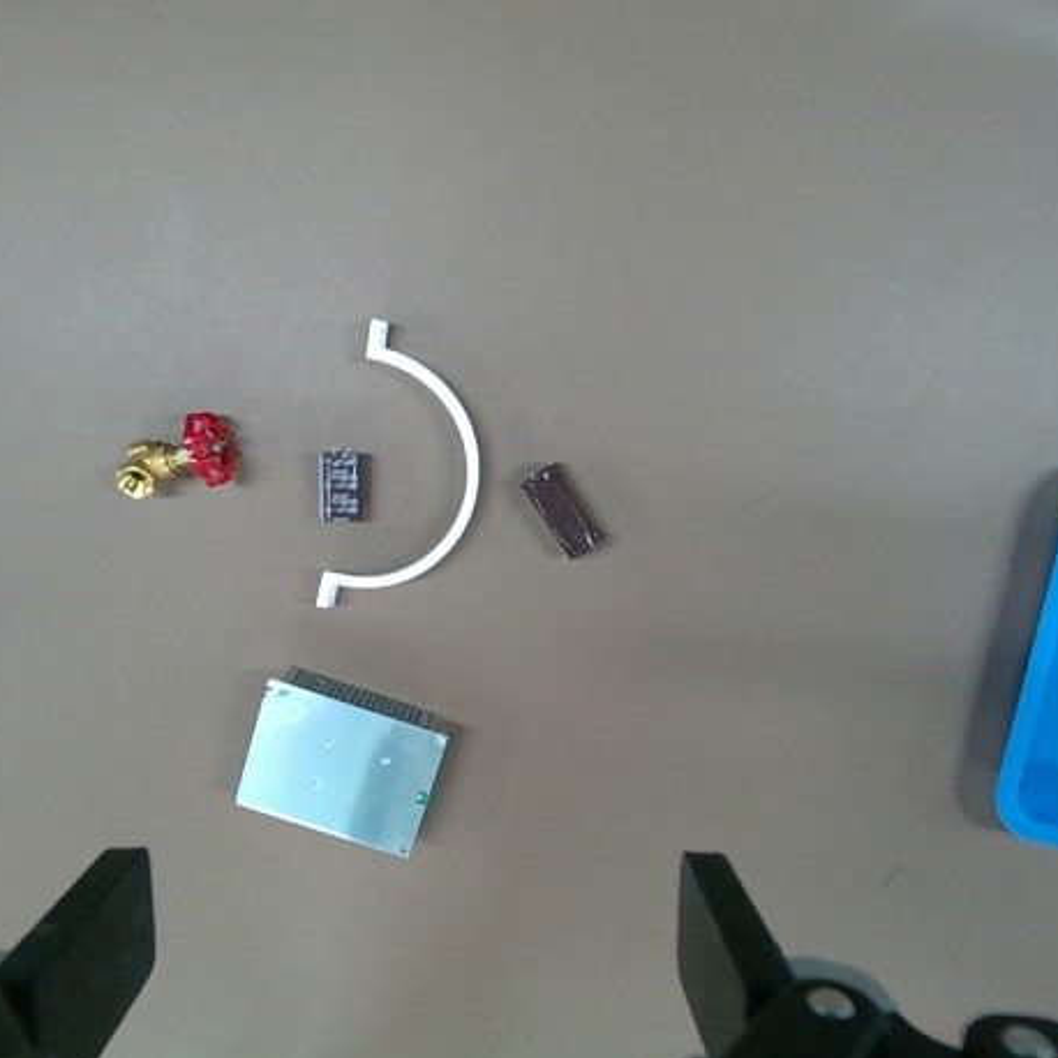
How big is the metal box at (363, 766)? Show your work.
Actual span ~ 12.9 cm
Endpoints: (256, 732), (432, 789)
Span in pixels = sqrt((432 - 256)**2 + (789 - 732)**2) = 185 px
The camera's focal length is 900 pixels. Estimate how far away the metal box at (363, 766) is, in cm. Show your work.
Distance from the camera = focal length * actual span / span in pixels = 900 * 12.9 / 185 = 62.8 cm
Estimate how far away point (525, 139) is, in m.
0.58
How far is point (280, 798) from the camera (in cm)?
63.4
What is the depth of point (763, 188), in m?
0.58
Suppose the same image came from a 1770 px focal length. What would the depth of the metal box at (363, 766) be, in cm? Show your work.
Distance from the camera = focal length * actual span / span in pixels = 1770 * 12.9 / 185 = 123.4 cm
